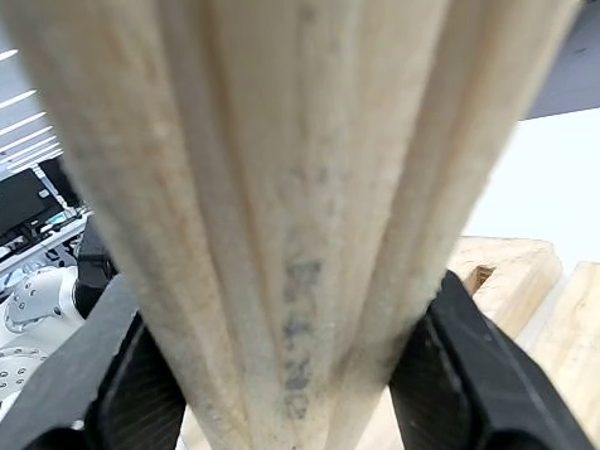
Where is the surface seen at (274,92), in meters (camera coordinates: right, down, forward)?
(-0.003, -0.013, 0.037)

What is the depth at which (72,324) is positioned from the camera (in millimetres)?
292

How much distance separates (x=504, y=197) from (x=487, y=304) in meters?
0.18

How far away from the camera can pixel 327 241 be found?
49 millimetres

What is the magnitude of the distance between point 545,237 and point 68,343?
12.44 inches

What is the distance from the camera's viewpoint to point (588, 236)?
0.27 meters

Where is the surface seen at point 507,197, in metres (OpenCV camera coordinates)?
(0.190, -0.025, 0.358)

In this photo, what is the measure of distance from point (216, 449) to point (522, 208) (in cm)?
33.0

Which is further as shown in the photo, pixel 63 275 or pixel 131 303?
pixel 63 275

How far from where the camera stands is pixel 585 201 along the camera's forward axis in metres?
0.30

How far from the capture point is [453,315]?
62mm

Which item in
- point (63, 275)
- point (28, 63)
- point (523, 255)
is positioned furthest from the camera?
point (63, 275)

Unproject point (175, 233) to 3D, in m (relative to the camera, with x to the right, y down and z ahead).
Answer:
(-0.015, 0.001, 0.046)

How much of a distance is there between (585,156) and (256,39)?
1.375ft

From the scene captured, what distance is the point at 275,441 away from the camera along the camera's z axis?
0.08 metres

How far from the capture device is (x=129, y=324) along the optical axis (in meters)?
0.06

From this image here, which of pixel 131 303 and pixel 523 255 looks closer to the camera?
pixel 131 303

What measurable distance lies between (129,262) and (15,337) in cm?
31.6

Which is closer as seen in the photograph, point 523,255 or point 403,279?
point 403,279

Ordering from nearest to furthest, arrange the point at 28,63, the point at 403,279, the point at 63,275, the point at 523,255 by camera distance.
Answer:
the point at 28,63, the point at 403,279, the point at 523,255, the point at 63,275

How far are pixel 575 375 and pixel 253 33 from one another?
199 mm

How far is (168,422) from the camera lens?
0.221ft

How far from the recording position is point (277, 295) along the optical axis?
2.10 inches
